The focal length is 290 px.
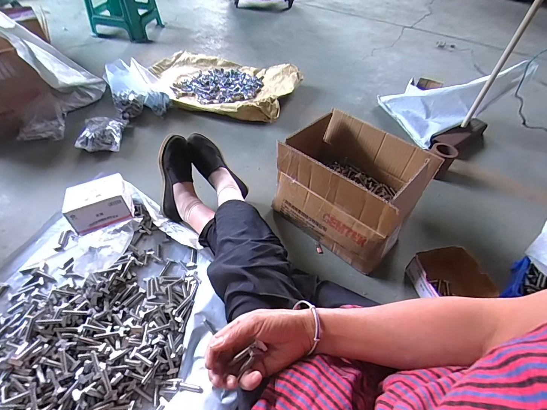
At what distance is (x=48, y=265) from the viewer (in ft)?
2.512

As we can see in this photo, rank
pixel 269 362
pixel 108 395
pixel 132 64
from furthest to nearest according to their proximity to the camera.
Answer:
1. pixel 132 64
2. pixel 108 395
3. pixel 269 362

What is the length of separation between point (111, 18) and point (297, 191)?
1.781m

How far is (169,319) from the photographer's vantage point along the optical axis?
2.179 ft

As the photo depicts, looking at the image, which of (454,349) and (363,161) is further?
(363,161)

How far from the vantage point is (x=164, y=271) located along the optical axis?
2.498ft

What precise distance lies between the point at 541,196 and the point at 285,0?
2192 millimetres

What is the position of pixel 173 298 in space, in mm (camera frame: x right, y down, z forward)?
(-243, 227, 708)

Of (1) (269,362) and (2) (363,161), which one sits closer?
(1) (269,362)

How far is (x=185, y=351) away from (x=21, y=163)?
0.926m

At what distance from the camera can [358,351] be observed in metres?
0.354

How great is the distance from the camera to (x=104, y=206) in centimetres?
78.2

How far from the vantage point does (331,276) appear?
79.3cm

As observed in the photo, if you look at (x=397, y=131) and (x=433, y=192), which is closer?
(x=433, y=192)

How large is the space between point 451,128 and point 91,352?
4.657 feet

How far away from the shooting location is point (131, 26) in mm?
1725

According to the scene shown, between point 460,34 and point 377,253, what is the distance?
2.409 meters

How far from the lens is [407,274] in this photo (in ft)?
2.615

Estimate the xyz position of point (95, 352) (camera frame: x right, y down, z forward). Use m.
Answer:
(-0.361, 0.299, 0.592)

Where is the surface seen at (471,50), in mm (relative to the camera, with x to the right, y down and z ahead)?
(1400, -1091, 2055)

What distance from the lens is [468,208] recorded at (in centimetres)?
99.0

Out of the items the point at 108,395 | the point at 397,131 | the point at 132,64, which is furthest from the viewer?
the point at 397,131

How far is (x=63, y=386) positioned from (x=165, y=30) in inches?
78.68
